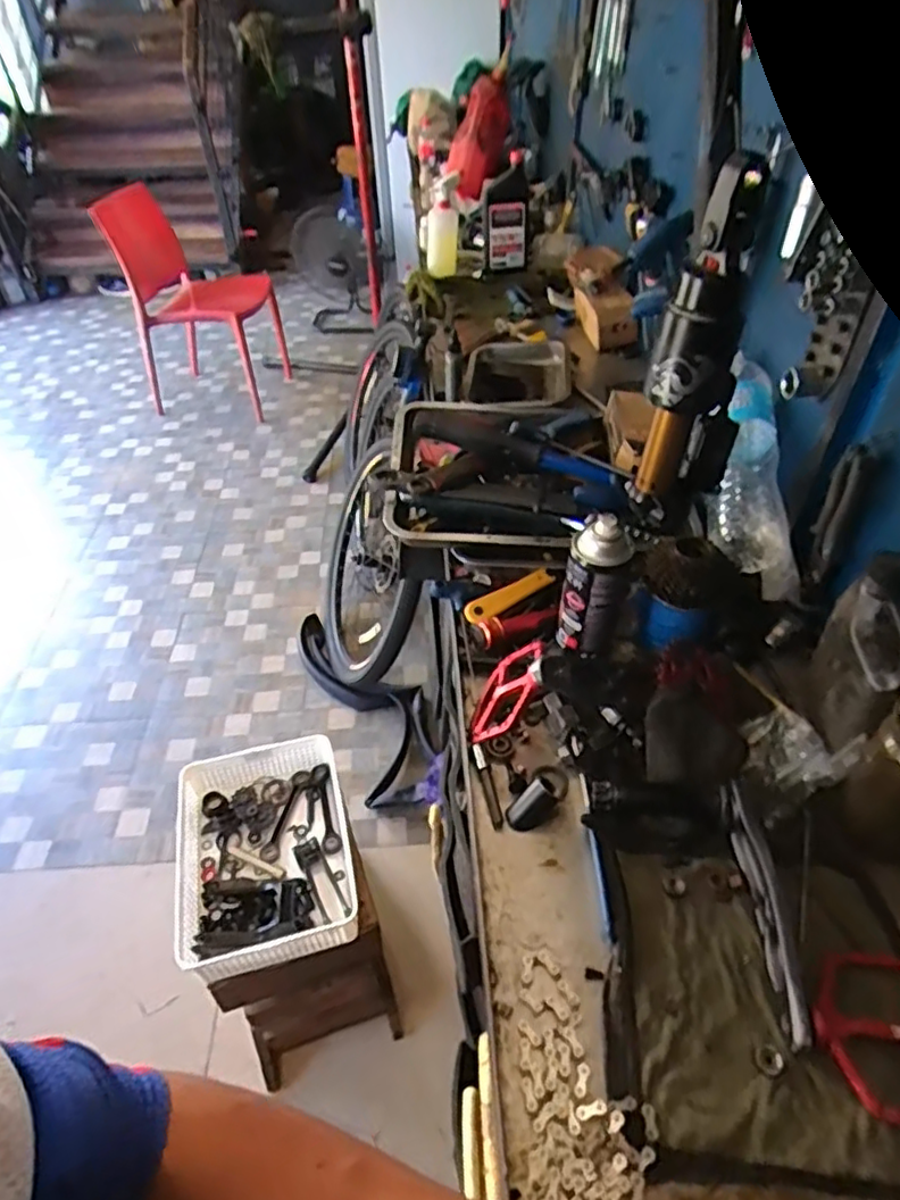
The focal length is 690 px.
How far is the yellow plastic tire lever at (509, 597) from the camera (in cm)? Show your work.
Endpoints: (465, 618), (553, 575)
Physical size: about 11.7 cm
Size in the image = sqrt((553 - 465)^2 + (618 - 575)^2) = 98 px
Depth = focal length * physical size / size in the image = 690 * 11.7 / 98 = 82.4 cm
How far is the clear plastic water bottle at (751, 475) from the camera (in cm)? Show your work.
Endpoints: (738, 353), (771, 601)
Physical size: about 30.8 cm
Size in the image = sqrt((771 - 738)^2 + (601 - 353)^2) = 250 px
Depth = focal length * physical size / size in the image = 690 * 30.8 / 250 = 85.0 cm
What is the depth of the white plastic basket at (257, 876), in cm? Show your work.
Endpoints: (273, 743), (271, 968)
Physical size: about 35.1 cm
Size in the image = sqrt((273 - 271)^2 + (968 - 743)^2) = 225 px
Depth = focal length * physical size / size in the image = 690 * 35.1 / 225 = 107.6 cm
